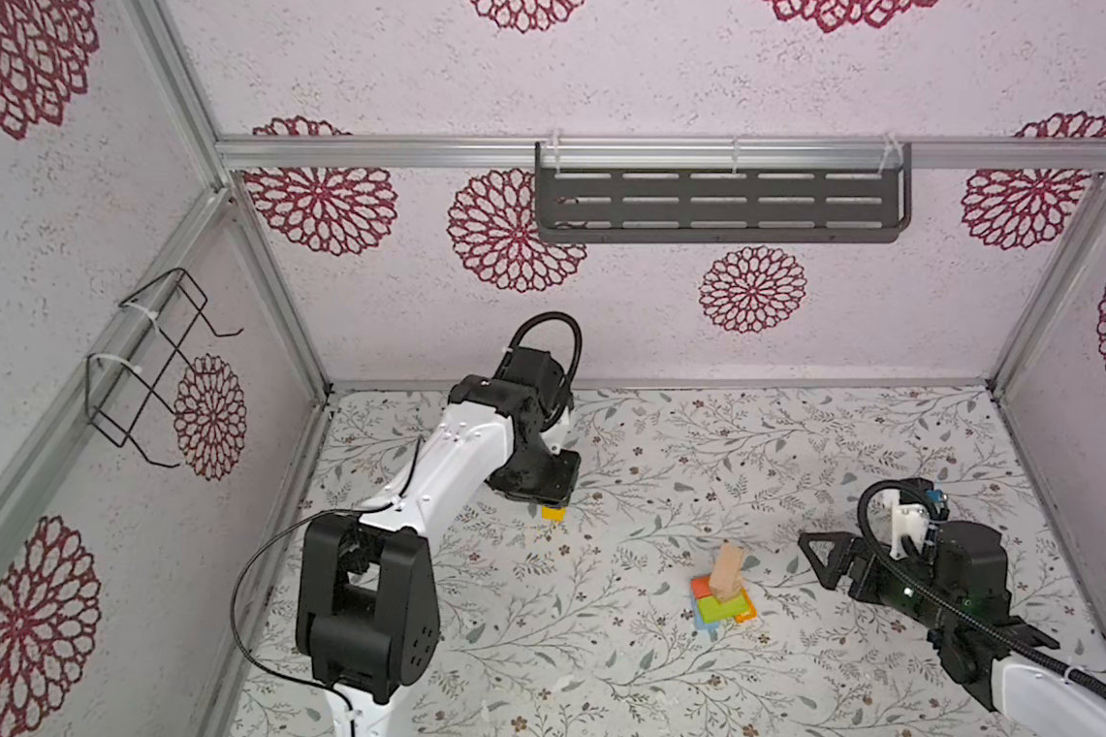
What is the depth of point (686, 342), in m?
1.233
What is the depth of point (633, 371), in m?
1.277
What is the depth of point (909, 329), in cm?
121.8
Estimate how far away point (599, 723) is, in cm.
87.7
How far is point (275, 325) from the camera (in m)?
1.139
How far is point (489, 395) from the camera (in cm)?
70.4
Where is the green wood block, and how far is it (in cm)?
(712, 610), 94.7 cm
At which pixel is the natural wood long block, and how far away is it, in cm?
(726, 577), 89.0 cm
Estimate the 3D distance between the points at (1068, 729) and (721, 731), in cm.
41.2
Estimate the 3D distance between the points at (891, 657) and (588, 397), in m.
0.624
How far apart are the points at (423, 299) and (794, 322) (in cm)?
60.7
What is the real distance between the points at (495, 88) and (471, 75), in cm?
3.2
